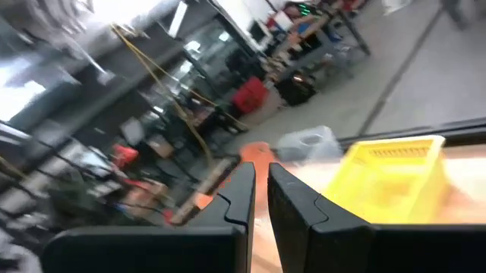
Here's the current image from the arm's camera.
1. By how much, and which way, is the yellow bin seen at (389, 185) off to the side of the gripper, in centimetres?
17.7 cm right
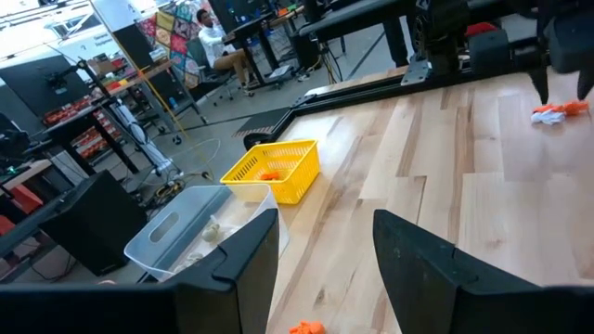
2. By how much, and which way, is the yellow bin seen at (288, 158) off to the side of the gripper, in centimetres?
3.3 cm left
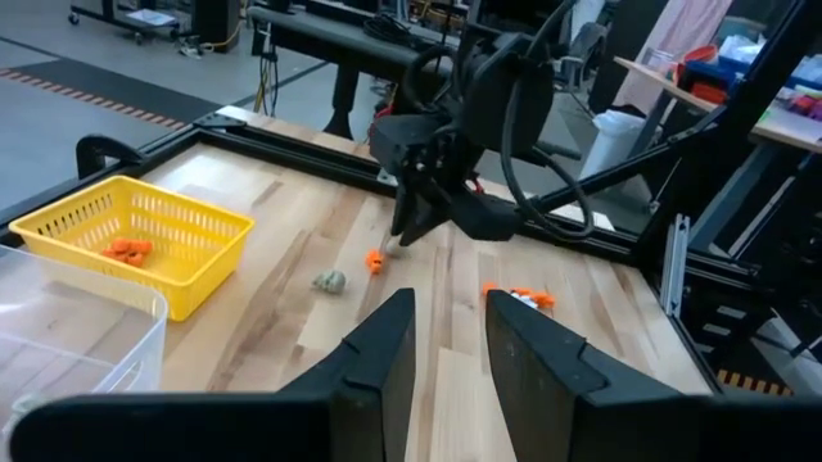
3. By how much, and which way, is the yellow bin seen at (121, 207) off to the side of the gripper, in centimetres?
31.0 cm left
